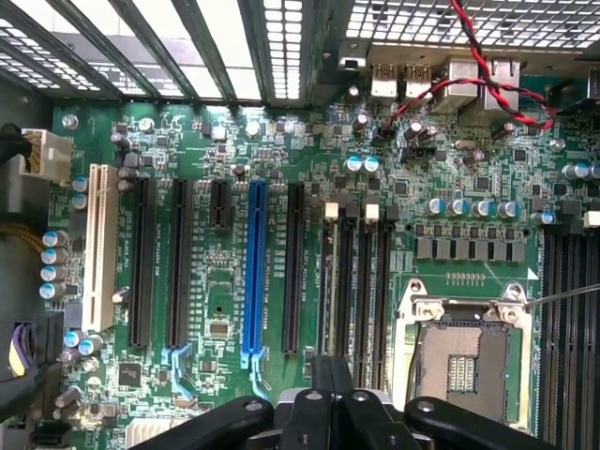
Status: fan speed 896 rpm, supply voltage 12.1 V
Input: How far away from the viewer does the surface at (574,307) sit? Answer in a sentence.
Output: In camera coordinates, the surface at (574,307) has a depth of 20.4 cm.
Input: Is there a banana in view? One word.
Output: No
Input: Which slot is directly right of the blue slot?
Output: a long black slot
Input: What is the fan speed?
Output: 896 rpm
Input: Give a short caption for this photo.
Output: Gripper above a green computer circuit board
